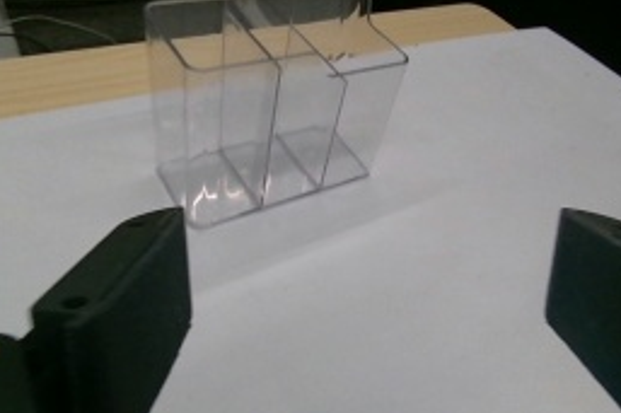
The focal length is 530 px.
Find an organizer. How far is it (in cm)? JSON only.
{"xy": [283, 61], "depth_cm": 23.9}
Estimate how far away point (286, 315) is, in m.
0.269
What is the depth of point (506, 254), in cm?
32.8
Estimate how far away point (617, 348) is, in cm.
8.9
